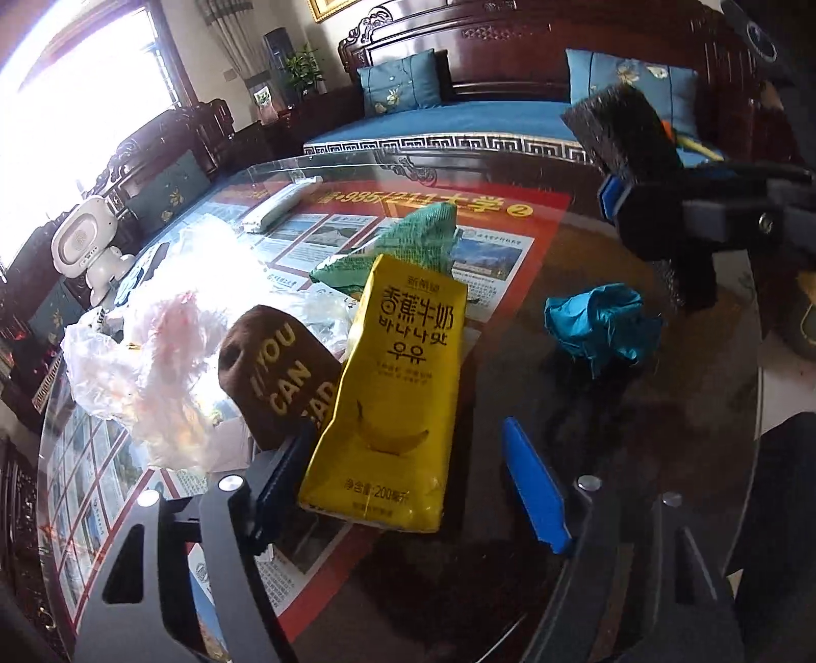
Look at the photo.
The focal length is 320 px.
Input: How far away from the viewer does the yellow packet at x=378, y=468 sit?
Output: Roughly 9.7cm.
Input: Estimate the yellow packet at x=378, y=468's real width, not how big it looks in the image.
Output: Roughly 4.6cm.
